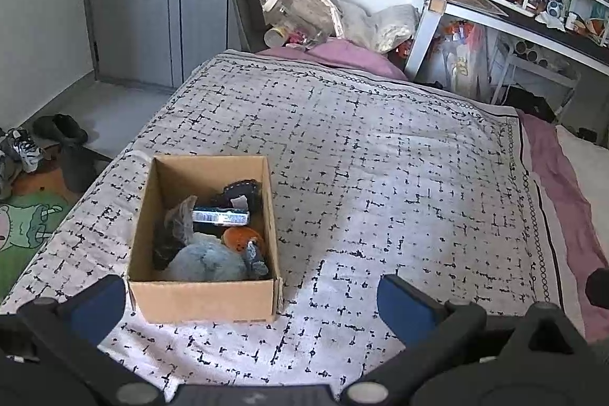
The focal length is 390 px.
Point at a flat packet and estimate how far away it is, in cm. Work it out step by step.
Location: (219, 216)
Edge pixels: (191, 216), (249, 217)
Apparent span = sqrt((249 - 191)^2 + (217 - 216)^2) = 58 px
Real span: about 7.5 cm
Distance = focal length * real span / apparent span = 390 * 7.5 / 58 = 50.4 cm
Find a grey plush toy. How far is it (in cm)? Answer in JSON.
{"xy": [208, 261], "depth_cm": 43.2}
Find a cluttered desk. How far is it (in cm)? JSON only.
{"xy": [548, 17], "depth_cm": 77.8}
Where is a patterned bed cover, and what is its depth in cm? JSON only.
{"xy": [363, 159], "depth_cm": 65.9}
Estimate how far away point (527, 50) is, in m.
0.99
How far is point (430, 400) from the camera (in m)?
0.05
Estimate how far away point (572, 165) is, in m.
0.67
